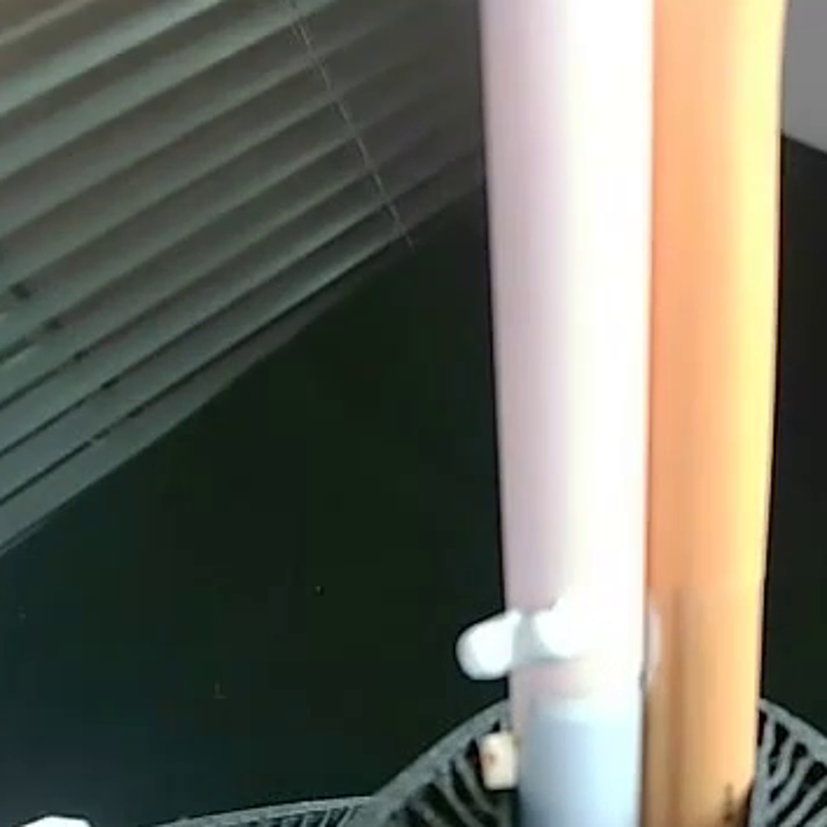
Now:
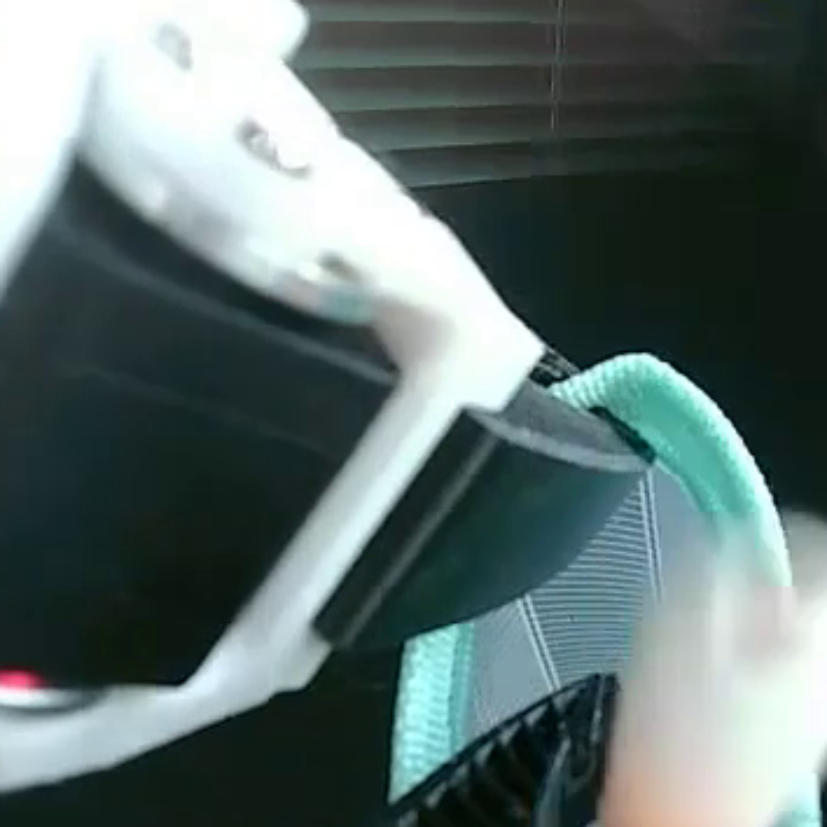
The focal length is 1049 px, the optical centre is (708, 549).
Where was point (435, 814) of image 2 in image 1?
on the gripper
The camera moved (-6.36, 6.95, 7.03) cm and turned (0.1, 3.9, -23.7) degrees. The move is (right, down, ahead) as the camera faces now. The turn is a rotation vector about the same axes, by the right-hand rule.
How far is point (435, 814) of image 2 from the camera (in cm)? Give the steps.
In image 1: it moves with the camera, so can't triangulate
Estimated depth ≈ 10.2 cm
